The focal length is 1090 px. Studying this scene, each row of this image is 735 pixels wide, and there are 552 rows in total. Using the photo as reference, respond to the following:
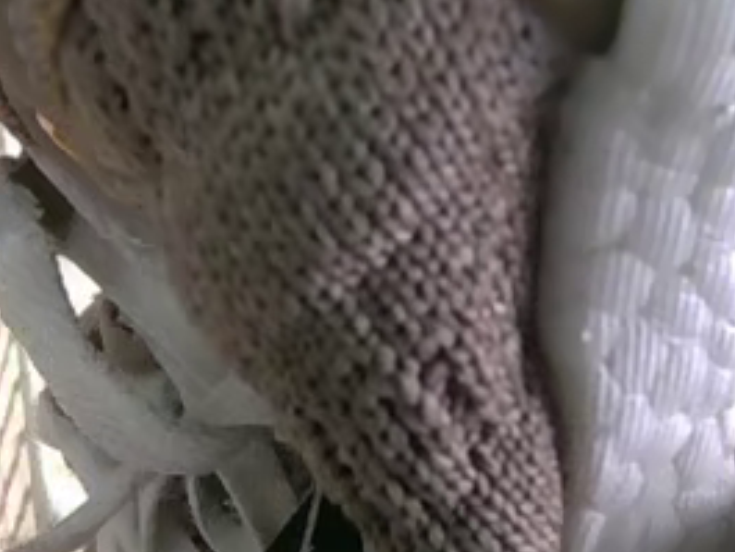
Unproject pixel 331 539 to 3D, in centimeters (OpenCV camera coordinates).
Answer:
(-0.2, 1.8, 7.4)

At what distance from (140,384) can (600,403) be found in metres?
0.06

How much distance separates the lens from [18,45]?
6.7cm

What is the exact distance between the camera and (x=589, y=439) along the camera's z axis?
0.06 meters

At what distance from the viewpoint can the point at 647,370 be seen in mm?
62

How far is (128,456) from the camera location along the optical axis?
11.3cm

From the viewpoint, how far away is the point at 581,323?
6.1cm

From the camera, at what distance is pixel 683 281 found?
6.0 centimetres

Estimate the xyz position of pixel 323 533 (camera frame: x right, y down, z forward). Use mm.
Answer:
(-3, 17, 74)

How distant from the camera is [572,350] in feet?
0.20

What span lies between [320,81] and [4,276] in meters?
0.07

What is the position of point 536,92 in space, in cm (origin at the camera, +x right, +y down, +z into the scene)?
(0.9, -1.0, 5.8)

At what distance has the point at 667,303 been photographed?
0.06 metres

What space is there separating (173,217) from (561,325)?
23 millimetres

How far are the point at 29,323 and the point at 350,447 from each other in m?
0.06

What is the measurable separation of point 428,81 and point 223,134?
1.1 centimetres

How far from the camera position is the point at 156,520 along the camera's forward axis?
0.12m
